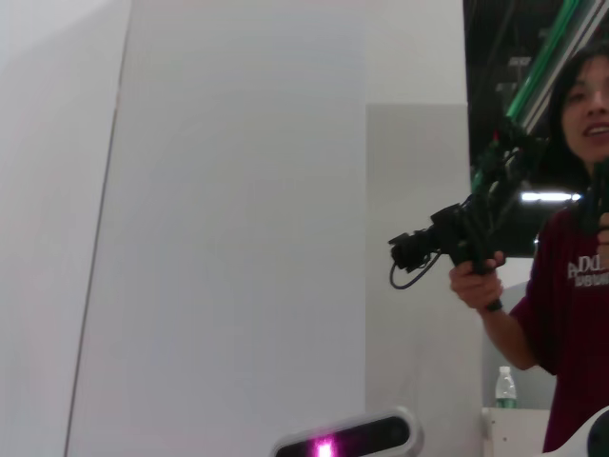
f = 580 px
(1) Camera-wise, the spot at (x=298, y=204) or the spot at (x=415, y=92), which is closer? Reply in plain English.
Solution: The closer one is the spot at (x=298, y=204).
(2) How far does the camera sit from the spot at (x=343, y=355)? Reply in plain English.
Solution: It's roughly 81 centimetres from the lens.
(3) Please tell me the depth of the spot at (x=248, y=257) as seen from the camera. Reply in plain English.
Solution: Somewhere near 85 centimetres.
(4) distance camera the spot at (x=363, y=57)
Reply in plain English.
Solution: 96 centimetres from the camera.
(5) Along the viewing direction, how far away is the spot at (x=463, y=173)? Reply in plain English.
Solution: It's 205 centimetres away.
(6) I'd like the distance from the camera to the spot at (x=66, y=438). Reply in plain English.
Solution: It's roughly 78 centimetres from the lens.
